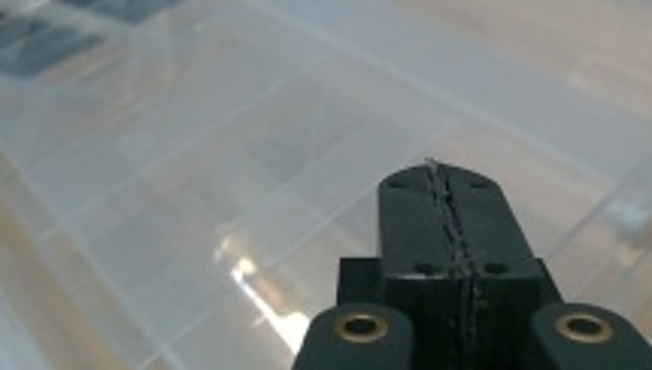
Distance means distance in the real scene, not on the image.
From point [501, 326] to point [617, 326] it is 15 mm.
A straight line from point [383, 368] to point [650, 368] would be 27 mm long.
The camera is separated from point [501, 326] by 83 mm.
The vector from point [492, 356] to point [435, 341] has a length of 8 mm.
